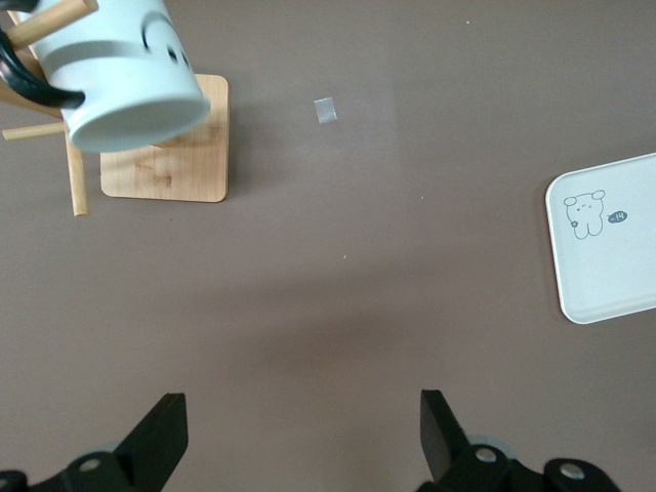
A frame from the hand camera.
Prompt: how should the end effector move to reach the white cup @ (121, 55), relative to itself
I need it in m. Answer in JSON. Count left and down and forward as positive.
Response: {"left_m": 0.107, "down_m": -0.166, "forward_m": 0.071}

